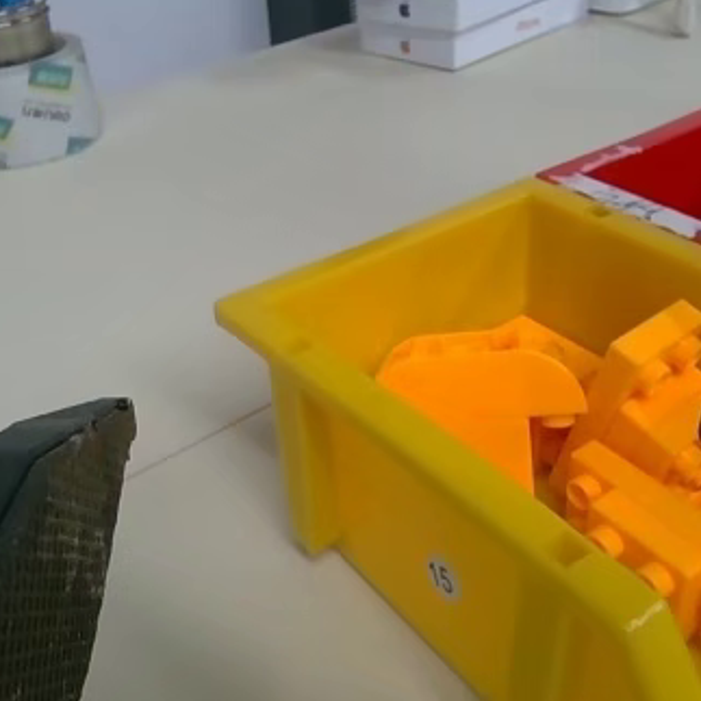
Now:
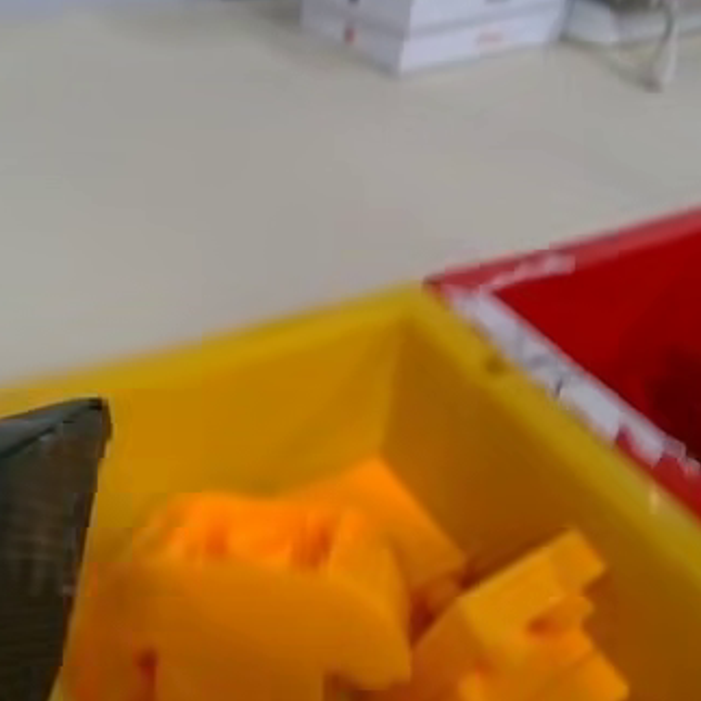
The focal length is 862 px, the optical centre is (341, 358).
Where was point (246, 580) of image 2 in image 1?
[464, 366]
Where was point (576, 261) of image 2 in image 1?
[642, 146]
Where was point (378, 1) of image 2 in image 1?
[426, 12]
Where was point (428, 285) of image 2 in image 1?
[539, 177]
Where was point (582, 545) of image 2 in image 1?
[689, 306]
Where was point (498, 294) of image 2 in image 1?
[590, 174]
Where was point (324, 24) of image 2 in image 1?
[382, 44]
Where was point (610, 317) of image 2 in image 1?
[678, 187]
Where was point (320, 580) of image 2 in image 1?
[513, 353]
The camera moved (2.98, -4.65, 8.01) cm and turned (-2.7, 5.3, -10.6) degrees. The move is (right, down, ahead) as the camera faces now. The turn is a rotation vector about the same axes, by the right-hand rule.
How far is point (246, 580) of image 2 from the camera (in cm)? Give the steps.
Same point in image 1: (464, 366)
Lens distortion: small
Without the rotation = (464, 366) rotated by (2.7, -5.3, 10.6) degrees = (384, 341)
Shift in y = 341 - 580 = -239 px
Pixels from centre = 341 - 358 = -17 px
Depth = (focal length * move down - pixels from centre * move ahead) / shift = (862 * (-4.65) - (-17) * 8.01) / (-239) = (-4008.3 - (-136.17)) / (-239) = -3872.13 / (-239) = 16.2 cm
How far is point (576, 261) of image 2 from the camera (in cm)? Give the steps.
Same point in image 1: (642, 146)
Lens distortion: small
Without the rotation = (642, 146) rotated by (2.7, -5.3, 10.6) degrees = (595, 161)
Shift in y = 161 - 261 = -100 px
Pixels from centre = 161 - 358 = -197 px
Depth = (focal length * move down - pixels from centre * move ahead) / shift = (862 * (-4.65) - (-197) * 8.01) / (-100) = (-4008.3 - (-1577.97)) / (-100) = -2430.33 / (-100) = 24.3 cm
